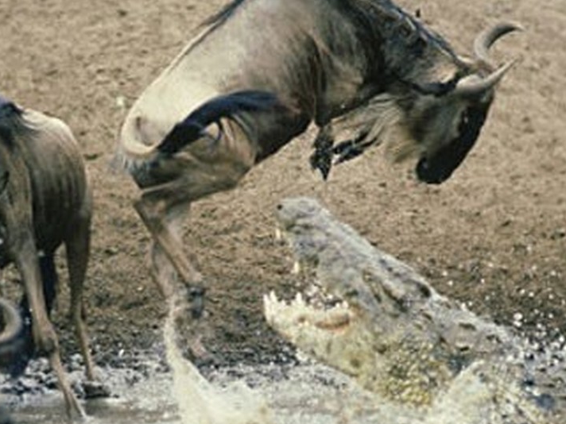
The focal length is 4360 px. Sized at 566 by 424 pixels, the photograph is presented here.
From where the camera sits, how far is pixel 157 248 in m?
20.6

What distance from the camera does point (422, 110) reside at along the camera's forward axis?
22259mm

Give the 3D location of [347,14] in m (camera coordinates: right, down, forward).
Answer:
(0.32, -0.96, 21.27)

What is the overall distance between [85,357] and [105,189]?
18.7 ft

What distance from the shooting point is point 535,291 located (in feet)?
80.7

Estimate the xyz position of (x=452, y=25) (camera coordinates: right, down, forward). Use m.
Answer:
(1.25, -1.38, 32.05)

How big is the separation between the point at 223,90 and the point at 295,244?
7.75 ft

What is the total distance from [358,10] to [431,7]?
1119 cm

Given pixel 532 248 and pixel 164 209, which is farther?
pixel 532 248

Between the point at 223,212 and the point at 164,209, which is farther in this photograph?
the point at 223,212

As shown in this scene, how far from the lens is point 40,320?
2025 cm

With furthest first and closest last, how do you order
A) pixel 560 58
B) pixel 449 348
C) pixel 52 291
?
pixel 560 58 → pixel 52 291 → pixel 449 348

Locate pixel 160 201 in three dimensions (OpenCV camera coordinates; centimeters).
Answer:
(-57, -5, 2004)

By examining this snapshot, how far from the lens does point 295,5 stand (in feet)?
69.2

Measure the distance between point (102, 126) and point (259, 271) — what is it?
3.85 meters

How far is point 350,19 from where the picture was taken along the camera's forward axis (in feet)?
69.8

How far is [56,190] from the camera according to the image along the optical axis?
21.1 m

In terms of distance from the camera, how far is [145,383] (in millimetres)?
21698

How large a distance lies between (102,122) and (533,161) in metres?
2.84

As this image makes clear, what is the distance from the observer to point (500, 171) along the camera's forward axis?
2813 centimetres

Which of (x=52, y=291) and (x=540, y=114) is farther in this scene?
(x=540, y=114)

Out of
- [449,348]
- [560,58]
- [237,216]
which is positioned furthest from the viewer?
[560,58]

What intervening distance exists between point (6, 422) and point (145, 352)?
13.7 meters
